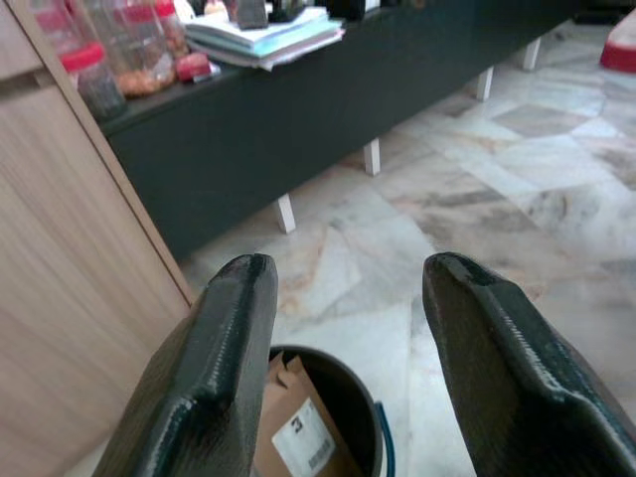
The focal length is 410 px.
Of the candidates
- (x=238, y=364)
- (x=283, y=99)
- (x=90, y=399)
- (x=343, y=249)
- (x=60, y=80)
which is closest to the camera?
(x=238, y=364)

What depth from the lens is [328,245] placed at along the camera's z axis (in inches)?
47.44

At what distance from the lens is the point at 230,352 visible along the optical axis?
2.40 inches

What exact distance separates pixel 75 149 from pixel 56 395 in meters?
0.438

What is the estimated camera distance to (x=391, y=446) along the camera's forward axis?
57.5 centimetres

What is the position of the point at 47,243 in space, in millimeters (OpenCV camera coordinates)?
(-386, 13, 567)

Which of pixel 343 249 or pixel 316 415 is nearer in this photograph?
pixel 316 415

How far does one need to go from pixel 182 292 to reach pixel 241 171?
1.006 feet

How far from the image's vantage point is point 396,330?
972mm

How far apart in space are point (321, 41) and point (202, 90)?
0.910 feet

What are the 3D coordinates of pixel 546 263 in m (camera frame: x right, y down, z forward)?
(0.592, 0.076, 1.056)

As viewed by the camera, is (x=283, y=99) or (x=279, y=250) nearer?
(x=283, y=99)

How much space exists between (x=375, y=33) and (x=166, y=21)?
48.1 cm

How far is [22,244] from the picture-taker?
0.547 meters

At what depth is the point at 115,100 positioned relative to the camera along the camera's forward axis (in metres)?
0.744

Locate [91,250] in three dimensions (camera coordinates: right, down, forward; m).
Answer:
(-0.350, 0.024, 0.616)

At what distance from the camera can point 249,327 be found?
6.8cm

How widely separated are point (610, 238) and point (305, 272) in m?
0.835

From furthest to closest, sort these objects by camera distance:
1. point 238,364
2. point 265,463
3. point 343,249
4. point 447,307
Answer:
point 343,249, point 265,463, point 447,307, point 238,364

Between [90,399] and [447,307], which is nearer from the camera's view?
[447,307]

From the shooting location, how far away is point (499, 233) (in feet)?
3.792

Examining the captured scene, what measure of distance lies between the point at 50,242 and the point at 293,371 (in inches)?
15.94

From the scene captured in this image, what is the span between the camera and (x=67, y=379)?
691 millimetres
